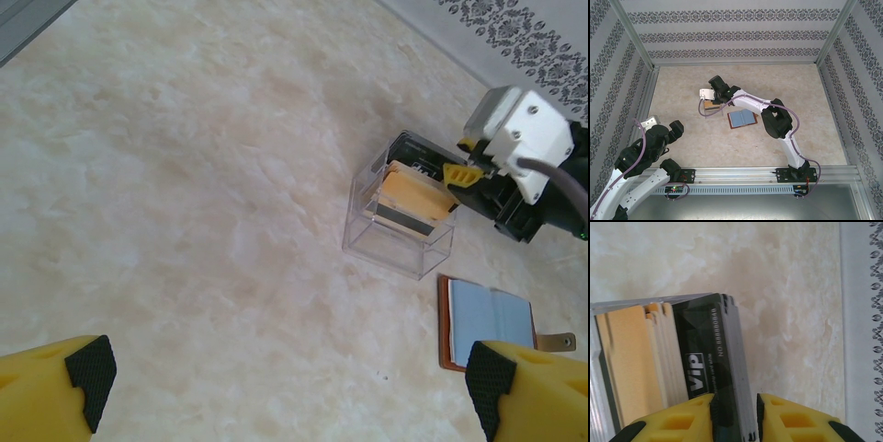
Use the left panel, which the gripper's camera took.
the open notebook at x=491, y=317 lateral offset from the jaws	Right 23.9 cm
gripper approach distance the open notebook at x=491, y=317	26.6 cm
